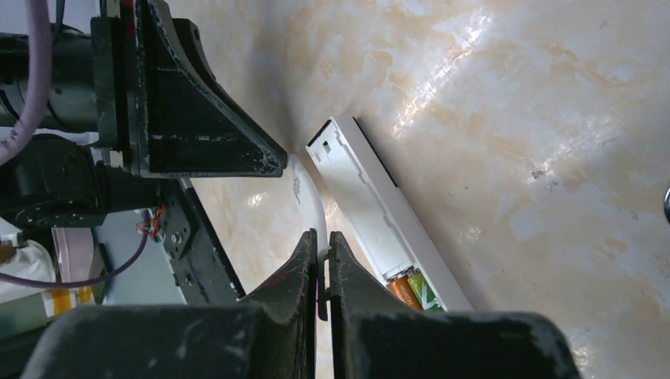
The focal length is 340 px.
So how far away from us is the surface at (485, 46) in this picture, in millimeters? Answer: I'd estimate 151mm.
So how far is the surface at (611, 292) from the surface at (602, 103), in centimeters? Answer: About 7.3cm.
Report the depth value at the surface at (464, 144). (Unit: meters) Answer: It's about 0.164m away.
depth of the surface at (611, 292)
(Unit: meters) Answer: Estimated at 0.131m.
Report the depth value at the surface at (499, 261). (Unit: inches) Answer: Its depth is about 6.3in.
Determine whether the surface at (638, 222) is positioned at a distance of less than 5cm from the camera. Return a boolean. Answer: False
